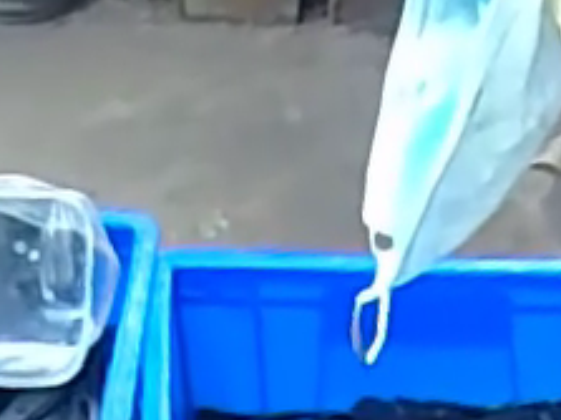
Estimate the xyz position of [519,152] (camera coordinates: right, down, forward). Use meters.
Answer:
(0.087, -0.021, 0.530)

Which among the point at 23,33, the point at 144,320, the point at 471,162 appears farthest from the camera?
the point at 23,33

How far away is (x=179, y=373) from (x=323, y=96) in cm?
130.9

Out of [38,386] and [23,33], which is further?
[23,33]

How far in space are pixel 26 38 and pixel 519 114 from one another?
179.9 cm

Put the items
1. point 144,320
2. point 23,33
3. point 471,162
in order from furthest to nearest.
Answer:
point 23,33
point 144,320
point 471,162

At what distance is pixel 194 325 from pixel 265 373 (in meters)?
0.05

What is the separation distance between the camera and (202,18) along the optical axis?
2.29 m

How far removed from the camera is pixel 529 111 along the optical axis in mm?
523

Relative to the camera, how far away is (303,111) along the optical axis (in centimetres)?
215.3

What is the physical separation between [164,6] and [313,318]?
1559mm

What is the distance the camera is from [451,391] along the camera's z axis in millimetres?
848

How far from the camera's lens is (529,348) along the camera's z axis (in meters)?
0.83

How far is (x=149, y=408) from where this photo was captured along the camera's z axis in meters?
0.73

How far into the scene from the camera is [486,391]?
0.84m

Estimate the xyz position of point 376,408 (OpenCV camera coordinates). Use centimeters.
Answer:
(5.6, 11.6, 85.7)

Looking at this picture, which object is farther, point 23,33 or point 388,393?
point 23,33

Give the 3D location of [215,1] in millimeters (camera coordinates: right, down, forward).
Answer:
(-105, -335, 2300)

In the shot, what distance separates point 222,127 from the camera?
86.14 inches

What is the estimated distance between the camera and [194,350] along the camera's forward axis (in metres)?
0.84

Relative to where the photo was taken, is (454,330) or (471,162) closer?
(471,162)

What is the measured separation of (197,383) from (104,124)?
4.413ft

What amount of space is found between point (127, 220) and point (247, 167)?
4.294 ft
